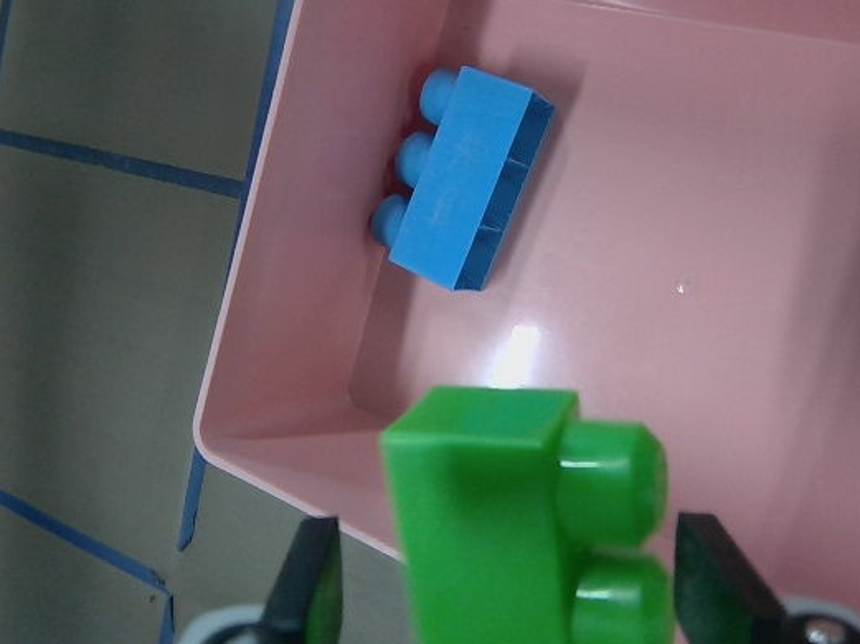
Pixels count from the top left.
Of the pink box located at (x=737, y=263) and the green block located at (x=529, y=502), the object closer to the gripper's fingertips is the green block.
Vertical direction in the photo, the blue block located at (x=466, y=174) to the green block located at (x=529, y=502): down.
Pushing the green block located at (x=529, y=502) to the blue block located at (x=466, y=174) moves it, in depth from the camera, farther
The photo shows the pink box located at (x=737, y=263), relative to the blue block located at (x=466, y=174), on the right.
